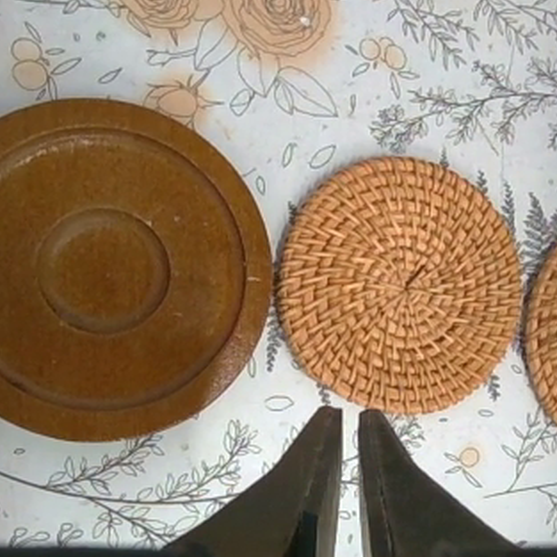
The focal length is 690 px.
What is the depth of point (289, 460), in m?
0.11
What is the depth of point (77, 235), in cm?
21.9
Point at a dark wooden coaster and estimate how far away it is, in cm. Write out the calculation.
Location: (93, 264)
Endpoints: (89, 100), (89, 440)
Apparent size = 440 - 100 = 340 px
Actual size ~ 10.8 cm
Distance = focal length * actual size / apparent size = 690 * 10.8 / 340 = 21.9 cm
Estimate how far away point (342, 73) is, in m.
0.26
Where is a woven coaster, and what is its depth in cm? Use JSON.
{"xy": [401, 283], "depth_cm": 26.1}
